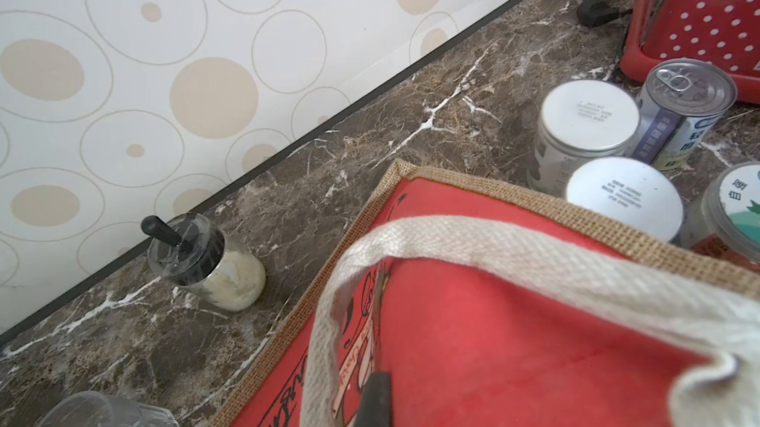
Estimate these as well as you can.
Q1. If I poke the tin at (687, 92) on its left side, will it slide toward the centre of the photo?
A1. No.

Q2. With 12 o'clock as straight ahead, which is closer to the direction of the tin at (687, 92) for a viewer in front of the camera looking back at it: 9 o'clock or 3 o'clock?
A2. 9 o'clock.

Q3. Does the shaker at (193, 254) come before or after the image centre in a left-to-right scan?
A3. Before.

